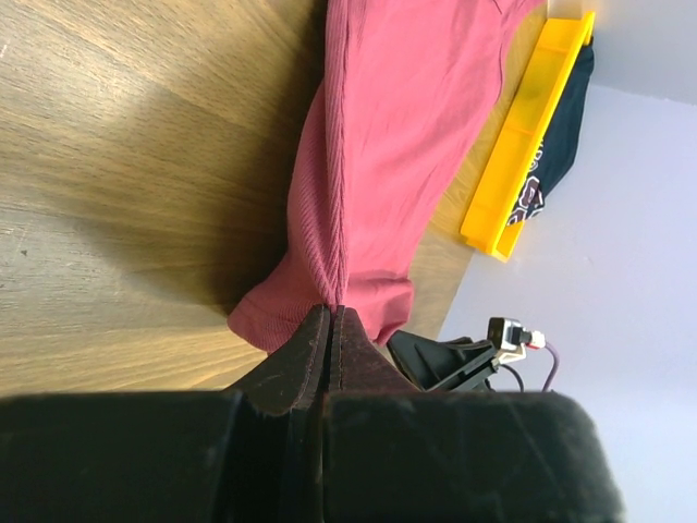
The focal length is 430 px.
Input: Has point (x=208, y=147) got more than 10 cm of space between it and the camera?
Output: yes
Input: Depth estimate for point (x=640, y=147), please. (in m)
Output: 0.777 m
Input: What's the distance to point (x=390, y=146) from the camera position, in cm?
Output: 32.7 cm
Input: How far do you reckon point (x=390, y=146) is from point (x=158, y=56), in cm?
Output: 19.9 cm
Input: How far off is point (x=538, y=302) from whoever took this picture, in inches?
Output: 33.0 in
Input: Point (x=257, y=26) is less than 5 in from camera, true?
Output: no
